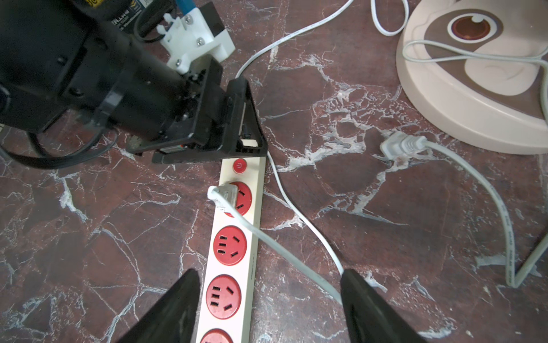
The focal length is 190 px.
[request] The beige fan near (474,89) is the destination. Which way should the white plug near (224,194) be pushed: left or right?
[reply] Right.
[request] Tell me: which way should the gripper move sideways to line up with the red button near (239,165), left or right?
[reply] Left.
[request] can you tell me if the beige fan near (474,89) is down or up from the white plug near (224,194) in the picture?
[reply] Up.
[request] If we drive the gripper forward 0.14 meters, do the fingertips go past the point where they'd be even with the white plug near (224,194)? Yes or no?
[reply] Yes.
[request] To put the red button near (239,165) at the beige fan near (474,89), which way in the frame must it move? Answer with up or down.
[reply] Up.
